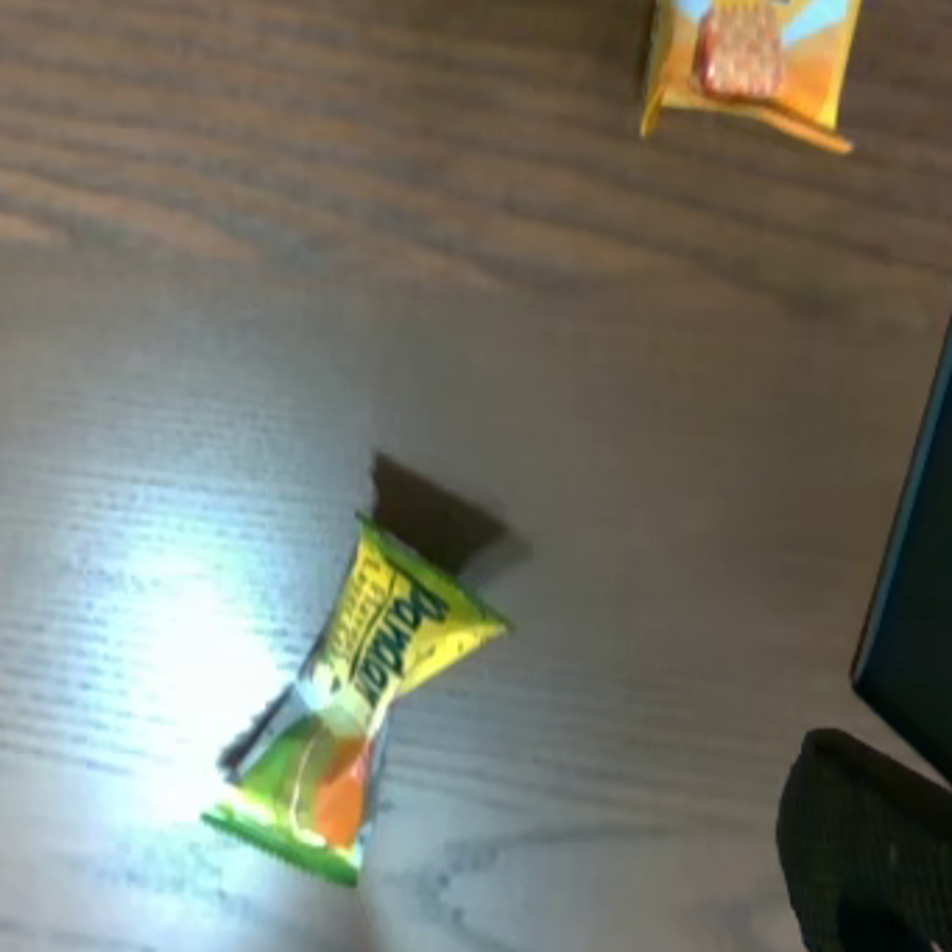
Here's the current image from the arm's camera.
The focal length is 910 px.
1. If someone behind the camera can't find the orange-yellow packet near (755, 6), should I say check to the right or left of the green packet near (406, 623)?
Right.
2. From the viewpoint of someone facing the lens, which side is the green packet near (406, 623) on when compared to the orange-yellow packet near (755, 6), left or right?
Right.
